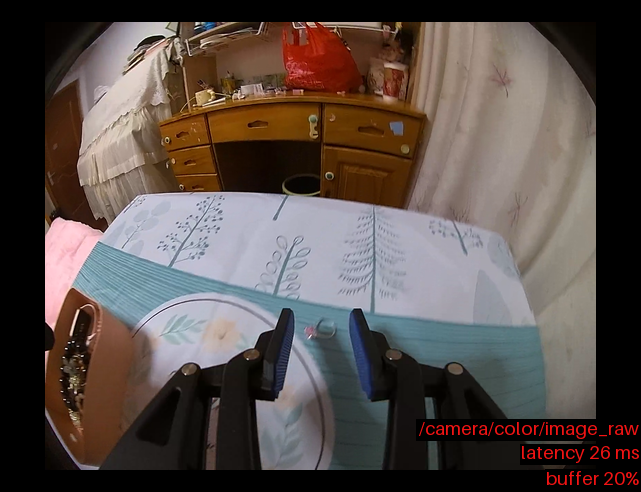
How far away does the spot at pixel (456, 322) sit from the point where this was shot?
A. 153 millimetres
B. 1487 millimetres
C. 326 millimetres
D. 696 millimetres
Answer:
A
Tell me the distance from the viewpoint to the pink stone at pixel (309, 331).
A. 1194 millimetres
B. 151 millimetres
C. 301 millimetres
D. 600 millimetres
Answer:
B
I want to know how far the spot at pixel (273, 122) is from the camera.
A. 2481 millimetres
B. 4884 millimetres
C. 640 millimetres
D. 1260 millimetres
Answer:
C
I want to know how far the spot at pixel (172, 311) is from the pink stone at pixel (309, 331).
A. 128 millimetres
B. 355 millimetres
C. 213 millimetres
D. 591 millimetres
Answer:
A
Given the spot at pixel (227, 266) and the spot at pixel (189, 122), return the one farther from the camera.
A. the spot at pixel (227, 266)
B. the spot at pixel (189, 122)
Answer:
B
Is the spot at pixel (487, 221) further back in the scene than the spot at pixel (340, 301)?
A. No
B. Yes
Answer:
B
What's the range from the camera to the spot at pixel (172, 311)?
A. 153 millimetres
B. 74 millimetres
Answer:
A
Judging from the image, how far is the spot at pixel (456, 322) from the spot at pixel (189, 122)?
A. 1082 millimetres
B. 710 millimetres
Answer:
A
